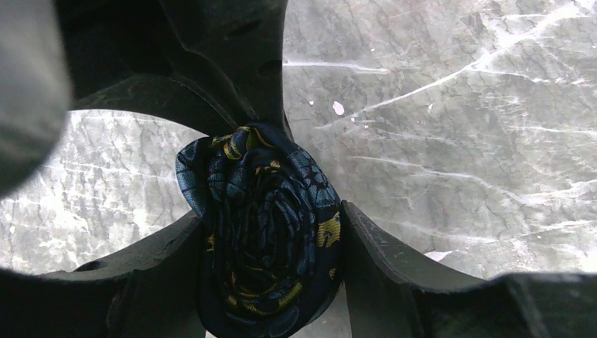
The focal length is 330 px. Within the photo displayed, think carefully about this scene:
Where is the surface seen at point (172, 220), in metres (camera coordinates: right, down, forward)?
(-0.072, 0.029, 0.191)

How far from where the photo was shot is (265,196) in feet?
0.413

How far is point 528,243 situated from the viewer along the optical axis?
14.4cm

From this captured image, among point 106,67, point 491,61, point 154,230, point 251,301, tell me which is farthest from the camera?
point 154,230

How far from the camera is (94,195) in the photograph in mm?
209

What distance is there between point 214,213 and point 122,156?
12.0cm

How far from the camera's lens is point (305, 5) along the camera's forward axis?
0.201m

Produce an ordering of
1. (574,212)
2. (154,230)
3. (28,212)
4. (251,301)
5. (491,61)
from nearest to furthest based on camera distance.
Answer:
(251,301) → (574,212) → (491,61) → (154,230) → (28,212)

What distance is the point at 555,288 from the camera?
0.108 feet

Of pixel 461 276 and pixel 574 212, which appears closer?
pixel 461 276

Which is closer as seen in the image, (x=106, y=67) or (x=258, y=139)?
(x=106, y=67)

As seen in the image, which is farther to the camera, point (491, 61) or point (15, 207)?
point (15, 207)

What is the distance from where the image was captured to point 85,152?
0.716ft

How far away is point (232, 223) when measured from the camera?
4.93 inches

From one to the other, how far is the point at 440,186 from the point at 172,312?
127 mm

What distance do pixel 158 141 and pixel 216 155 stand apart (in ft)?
0.326

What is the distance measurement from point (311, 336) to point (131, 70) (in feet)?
0.463

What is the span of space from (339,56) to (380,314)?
14.6cm

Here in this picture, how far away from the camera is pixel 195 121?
112 mm

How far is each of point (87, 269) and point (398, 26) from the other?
0.591 ft

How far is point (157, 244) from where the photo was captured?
0.300ft

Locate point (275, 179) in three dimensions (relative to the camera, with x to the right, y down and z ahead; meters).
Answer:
(-0.009, 0.004, 0.126)

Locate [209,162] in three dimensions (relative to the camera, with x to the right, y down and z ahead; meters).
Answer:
(-0.033, -0.003, 0.124)
